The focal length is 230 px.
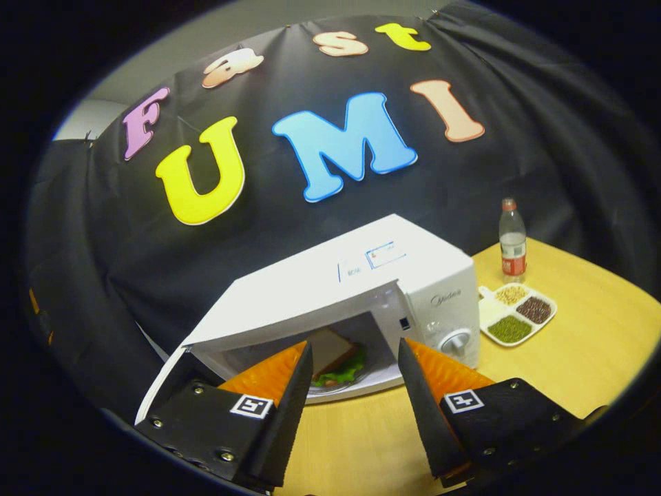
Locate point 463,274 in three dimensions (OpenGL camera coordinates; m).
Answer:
(0.132, -0.030, -0.190)

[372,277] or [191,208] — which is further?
[191,208]

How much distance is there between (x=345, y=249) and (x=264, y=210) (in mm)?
306

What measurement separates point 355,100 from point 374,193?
33.3 cm

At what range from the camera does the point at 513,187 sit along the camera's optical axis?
0.533 m

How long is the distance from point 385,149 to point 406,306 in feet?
1.702

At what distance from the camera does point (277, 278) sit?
0.387 m

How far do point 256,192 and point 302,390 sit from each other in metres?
0.567

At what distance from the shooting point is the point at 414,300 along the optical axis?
198mm

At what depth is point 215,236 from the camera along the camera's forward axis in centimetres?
57.9

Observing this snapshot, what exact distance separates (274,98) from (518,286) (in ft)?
2.824

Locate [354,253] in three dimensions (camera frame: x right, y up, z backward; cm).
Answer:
(3.8, -1.1, -35.1)

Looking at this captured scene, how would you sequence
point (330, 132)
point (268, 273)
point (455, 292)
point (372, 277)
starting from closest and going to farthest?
point (455, 292)
point (372, 277)
point (268, 273)
point (330, 132)

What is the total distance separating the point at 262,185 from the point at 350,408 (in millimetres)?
621

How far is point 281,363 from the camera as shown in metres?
0.111

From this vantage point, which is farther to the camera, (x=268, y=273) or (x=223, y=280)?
(x=223, y=280)

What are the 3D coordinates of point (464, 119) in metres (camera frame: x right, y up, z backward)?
(0.423, 0.485, -0.504)

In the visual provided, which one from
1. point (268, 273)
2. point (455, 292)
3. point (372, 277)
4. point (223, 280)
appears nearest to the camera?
point (455, 292)

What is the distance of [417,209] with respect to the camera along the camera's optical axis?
23.22 inches

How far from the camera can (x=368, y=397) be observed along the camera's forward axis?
0.309 meters

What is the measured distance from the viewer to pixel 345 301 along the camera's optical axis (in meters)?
0.228

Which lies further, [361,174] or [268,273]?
[361,174]

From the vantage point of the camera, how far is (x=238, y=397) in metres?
0.066
